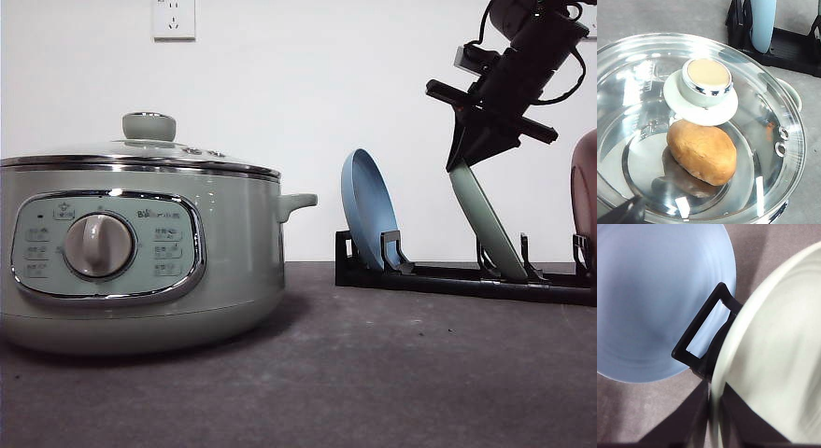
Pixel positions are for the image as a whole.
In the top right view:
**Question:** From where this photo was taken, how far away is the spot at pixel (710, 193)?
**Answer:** The depth is 37.5 cm.

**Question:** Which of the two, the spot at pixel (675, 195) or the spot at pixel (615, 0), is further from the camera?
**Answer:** It would be the spot at pixel (615, 0).

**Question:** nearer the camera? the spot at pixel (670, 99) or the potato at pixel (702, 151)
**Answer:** I'd say the spot at pixel (670, 99).

